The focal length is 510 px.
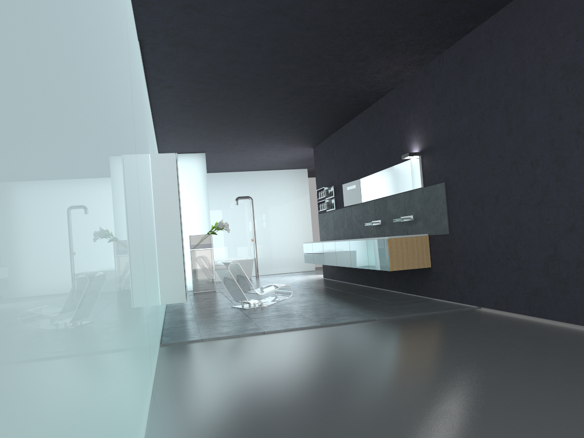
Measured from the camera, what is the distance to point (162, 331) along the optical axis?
23.3 ft

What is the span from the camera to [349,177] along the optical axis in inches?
469

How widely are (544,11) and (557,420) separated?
4.54 meters

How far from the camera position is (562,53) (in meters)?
5.34

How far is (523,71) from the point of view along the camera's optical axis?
5936 mm

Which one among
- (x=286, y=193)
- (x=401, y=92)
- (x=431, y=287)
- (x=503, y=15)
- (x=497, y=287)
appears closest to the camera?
(x=503, y=15)

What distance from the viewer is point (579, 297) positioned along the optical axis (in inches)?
210

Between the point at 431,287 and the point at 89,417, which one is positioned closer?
the point at 89,417

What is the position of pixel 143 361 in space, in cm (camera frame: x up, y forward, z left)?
(-90, 347, 102)

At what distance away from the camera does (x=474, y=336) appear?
5.34 meters

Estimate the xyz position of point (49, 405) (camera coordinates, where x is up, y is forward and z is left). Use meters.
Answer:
(-0.35, 1.01, 0.49)

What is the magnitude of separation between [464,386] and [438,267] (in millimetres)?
4644

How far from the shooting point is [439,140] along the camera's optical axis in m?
7.87

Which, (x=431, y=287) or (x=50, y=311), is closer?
(x=50, y=311)

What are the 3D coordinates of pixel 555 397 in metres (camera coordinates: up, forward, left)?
(-1.10, 3.31, -1.73)

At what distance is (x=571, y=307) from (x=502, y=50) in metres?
3.19

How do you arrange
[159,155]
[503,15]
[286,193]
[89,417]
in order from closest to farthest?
[89,417] < [503,15] < [159,155] < [286,193]

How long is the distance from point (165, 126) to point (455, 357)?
821 cm

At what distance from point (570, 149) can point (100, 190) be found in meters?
5.04

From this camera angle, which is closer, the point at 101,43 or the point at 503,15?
the point at 101,43

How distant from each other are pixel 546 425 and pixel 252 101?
25.3 ft

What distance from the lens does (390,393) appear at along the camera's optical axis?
366 centimetres

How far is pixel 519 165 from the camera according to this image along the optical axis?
20.0 ft
